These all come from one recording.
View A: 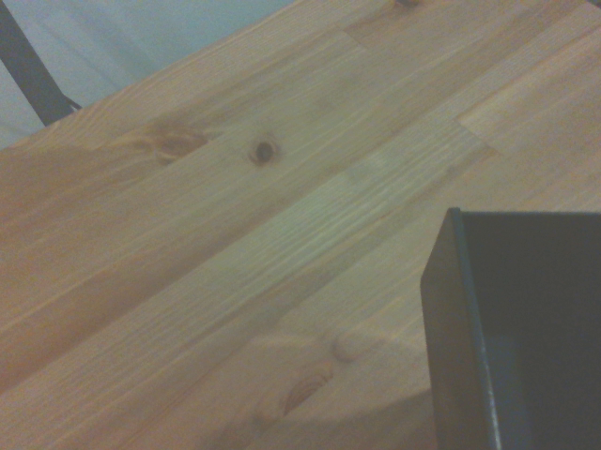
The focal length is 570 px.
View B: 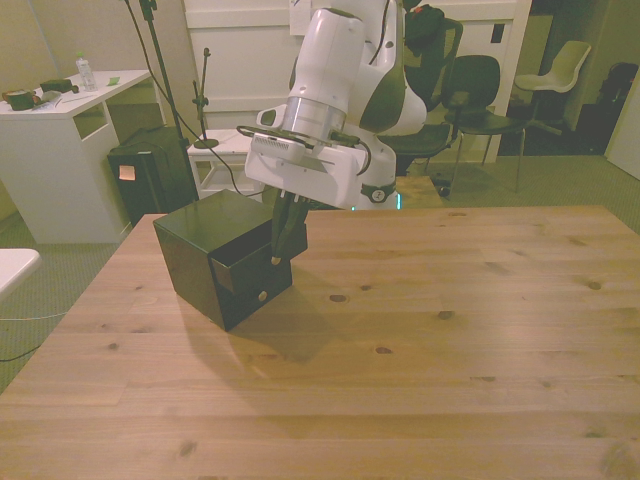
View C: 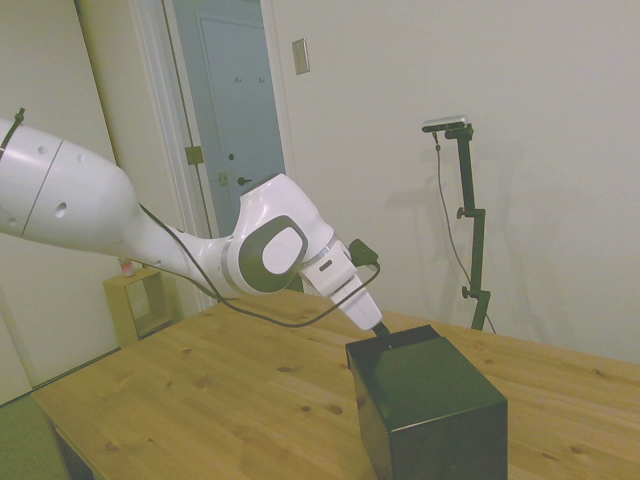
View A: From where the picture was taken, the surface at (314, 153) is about three hundred ninety-six millimetres away.
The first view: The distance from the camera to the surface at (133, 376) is three hundred eleven millimetres.
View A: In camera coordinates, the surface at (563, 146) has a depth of three hundred ninety-five millimetres.
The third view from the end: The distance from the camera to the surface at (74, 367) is three hundred fourteen millimetres.
